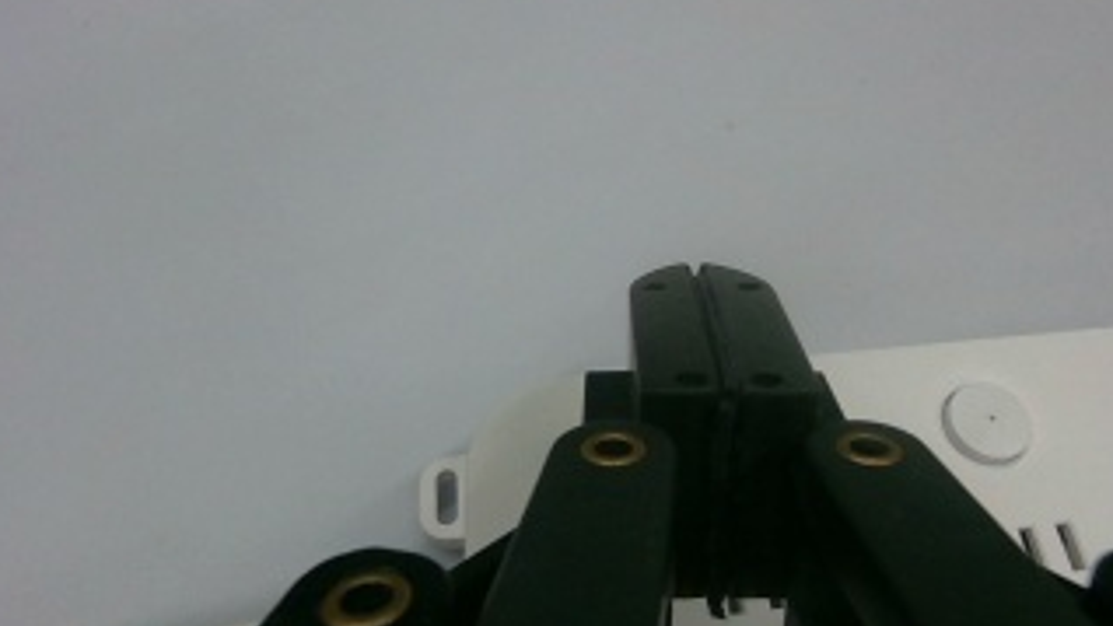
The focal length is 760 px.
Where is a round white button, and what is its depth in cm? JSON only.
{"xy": [988, 424], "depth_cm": 13.2}
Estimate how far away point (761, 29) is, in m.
0.231
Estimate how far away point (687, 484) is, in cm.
8.2
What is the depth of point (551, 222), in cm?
19.2
